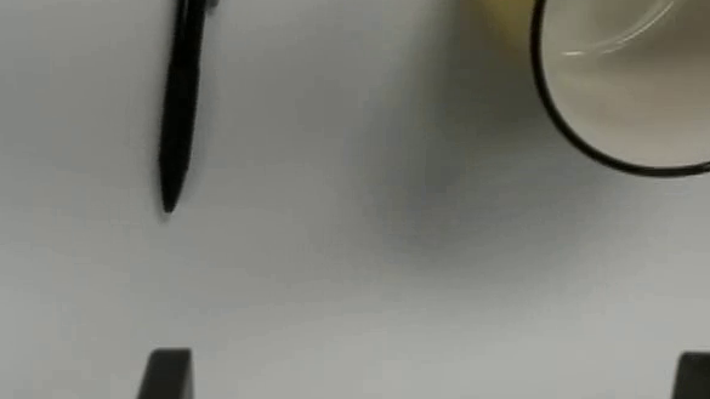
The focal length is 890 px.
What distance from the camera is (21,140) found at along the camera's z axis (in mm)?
322

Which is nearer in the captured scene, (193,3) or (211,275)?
(193,3)

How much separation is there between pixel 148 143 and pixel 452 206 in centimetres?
12.5

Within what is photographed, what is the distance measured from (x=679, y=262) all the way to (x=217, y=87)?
0.217m

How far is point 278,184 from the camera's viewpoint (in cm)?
35.0

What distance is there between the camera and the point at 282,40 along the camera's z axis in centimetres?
32.4

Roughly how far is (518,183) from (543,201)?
1.4 centimetres

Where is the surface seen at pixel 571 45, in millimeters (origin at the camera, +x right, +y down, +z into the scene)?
(76, -54, 332)

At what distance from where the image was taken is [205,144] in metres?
0.337

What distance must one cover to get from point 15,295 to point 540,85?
226 millimetres

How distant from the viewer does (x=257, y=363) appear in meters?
0.388

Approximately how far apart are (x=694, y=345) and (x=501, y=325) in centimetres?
9.6

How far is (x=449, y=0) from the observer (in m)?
0.329

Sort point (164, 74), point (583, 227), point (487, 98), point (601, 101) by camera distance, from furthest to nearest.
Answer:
point (583, 227), point (487, 98), point (164, 74), point (601, 101)

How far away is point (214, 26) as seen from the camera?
317 mm

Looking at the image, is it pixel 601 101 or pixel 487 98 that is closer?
pixel 601 101

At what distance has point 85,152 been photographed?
0.329m

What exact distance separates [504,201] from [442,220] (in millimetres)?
26

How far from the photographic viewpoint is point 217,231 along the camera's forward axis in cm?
35.5

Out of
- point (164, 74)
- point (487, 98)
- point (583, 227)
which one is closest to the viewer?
point (164, 74)

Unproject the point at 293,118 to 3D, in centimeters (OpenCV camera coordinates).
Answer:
(-2.4, -3.0, 33.9)

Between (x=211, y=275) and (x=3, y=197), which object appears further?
(x=211, y=275)

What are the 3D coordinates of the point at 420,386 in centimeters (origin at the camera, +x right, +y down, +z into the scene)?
(3.0, 8.7, 41.0)
